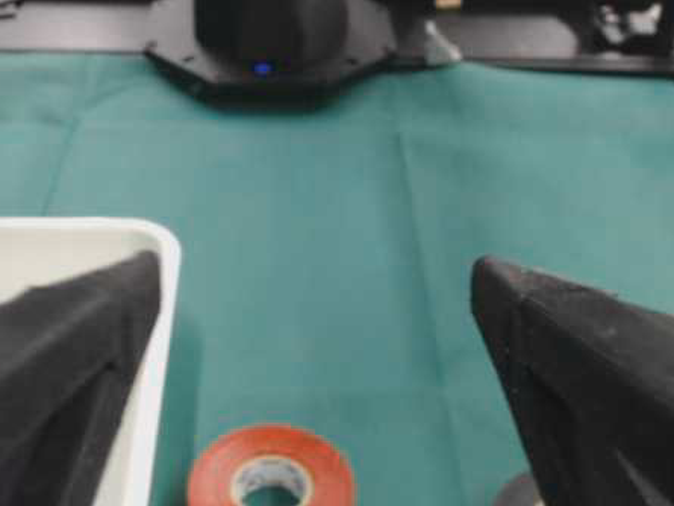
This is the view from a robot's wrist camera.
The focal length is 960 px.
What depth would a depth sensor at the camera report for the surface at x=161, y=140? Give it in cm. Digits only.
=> 71.1
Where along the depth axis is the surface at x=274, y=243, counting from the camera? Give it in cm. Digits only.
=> 61.8
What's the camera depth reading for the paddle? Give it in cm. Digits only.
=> Not visible
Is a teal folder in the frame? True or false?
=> False
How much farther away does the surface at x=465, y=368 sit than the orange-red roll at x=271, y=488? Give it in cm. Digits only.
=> 7.5
